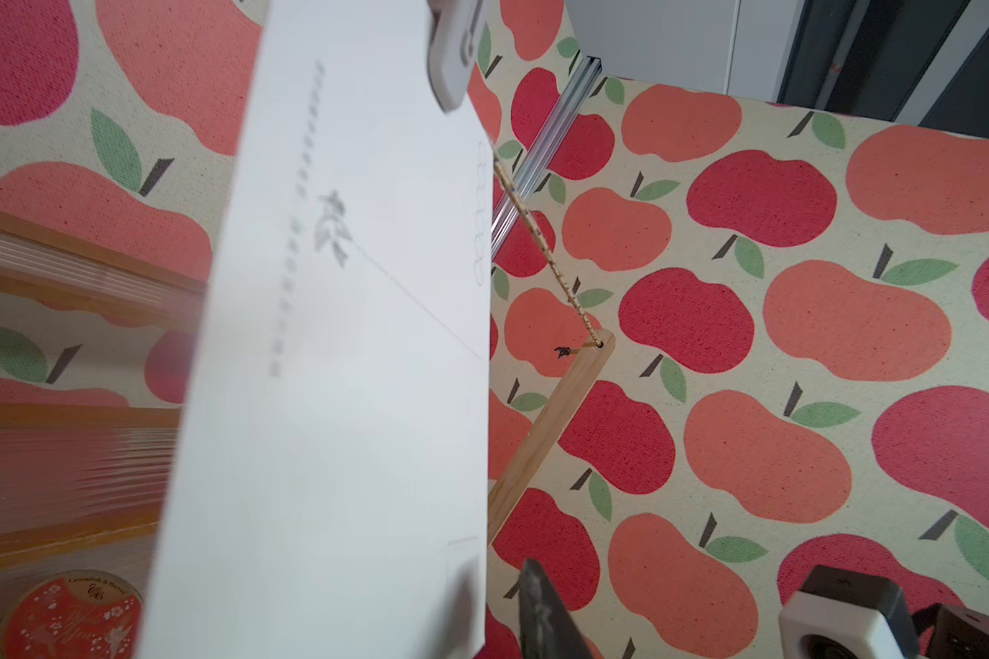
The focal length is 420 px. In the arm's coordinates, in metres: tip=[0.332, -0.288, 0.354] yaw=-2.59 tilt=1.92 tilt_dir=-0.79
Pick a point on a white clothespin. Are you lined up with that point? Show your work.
White clothespin: pixel (457, 5)
Where the gripper would land if lowered straight down: (440, 580)
Offset right in the image ≈ -0.063 m (as if seen from straight overhead; perspective puts the point's pixel right of the landing spot)
Offset up in the image ≈ 0.015 m
Image right, in the arm's axes = (cos(yaw), sin(yaw)) = (cos(-2.59), sin(-2.59)) = (-0.852, -0.524)
Image up, in the arm's axes = (-sin(yaw), cos(yaw)) = (0.524, -0.852)
Move = offset right × image right + offset up × image up = -0.063 × (-0.852, -0.524) + 0.015 × (0.524, -0.852) = (0.062, 0.020) m
New position = tip + move = (0.332, -0.288) + (0.062, 0.020) = (0.394, -0.268) m
Distance to move = √(0.062² + 0.020²) = 0.065 m
Lined up (within 0.02 m)? 0.065 ≥ 0.02, so no
